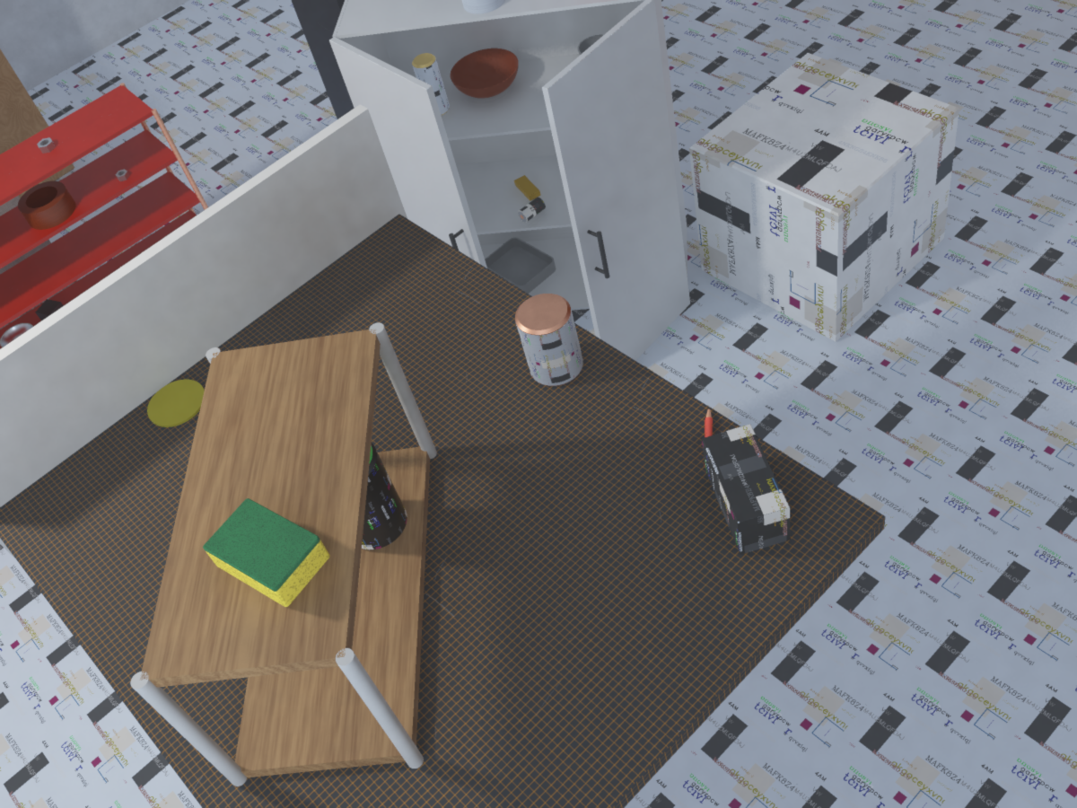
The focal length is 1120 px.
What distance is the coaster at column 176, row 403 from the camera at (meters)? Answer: about 1.62 metres
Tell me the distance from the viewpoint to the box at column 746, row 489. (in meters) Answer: about 1.27 metres
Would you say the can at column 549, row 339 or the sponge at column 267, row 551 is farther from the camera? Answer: the can
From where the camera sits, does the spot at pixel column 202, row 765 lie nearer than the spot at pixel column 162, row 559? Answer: yep
